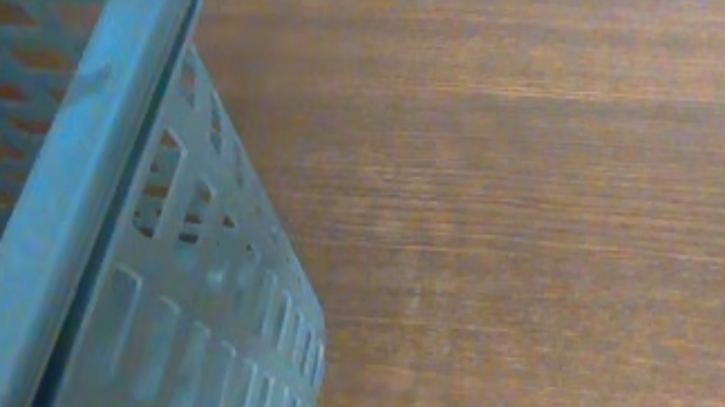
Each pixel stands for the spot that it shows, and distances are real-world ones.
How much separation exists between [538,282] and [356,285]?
104 millimetres

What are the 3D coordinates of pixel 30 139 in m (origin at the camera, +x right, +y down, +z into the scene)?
(-0.158, -0.030, 0.370)

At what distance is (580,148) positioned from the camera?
1.405ft

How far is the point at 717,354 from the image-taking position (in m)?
0.353

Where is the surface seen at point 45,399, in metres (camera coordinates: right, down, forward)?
(-0.053, 0.033, 0.125)

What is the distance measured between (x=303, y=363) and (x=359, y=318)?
2.72 inches

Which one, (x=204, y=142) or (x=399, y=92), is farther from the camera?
(x=399, y=92)

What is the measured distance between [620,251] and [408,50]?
0.198 meters

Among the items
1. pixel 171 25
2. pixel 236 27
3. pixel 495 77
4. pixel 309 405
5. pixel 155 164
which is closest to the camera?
pixel 171 25

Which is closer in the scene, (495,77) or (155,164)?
(155,164)

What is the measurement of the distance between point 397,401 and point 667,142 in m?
0.217

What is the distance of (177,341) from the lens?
0.682ft

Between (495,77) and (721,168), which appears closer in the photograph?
(721,168)

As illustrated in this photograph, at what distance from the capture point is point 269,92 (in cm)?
50.6

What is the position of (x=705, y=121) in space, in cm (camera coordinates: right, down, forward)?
(20.3, -4.9, 41.5)

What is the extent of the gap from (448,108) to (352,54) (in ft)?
0.270

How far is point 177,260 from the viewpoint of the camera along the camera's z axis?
0.203 metres

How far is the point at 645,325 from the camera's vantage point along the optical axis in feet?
1.215

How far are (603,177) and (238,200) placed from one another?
25.1 cm

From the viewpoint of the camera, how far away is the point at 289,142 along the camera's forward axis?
483 millimetres

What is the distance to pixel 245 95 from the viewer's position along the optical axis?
510 millimetres

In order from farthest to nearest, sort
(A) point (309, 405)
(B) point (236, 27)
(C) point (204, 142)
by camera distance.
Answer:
(B) point (236, 27), (A) point (309, 405), (C) point (204, 142)

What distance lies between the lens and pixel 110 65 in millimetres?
145
